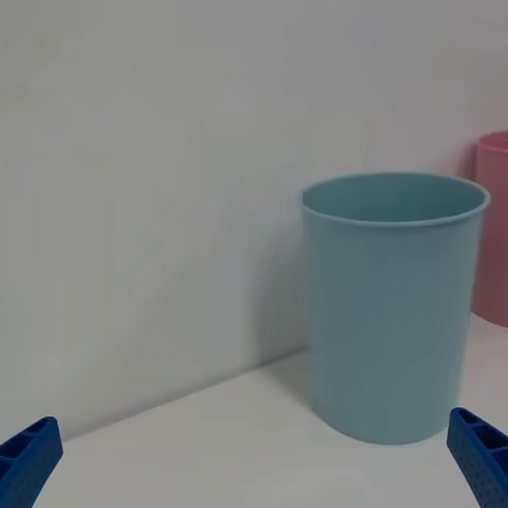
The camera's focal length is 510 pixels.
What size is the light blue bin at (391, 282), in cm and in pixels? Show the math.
Actual size: about 26.8 cm
Edges: (356, 438), (400, 172)
Size in the image = sqrt((400 - 356)^2 + (438 - 172)^2) = 270 px
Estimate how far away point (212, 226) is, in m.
0.532
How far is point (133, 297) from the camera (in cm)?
51.8
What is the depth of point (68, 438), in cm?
53.4
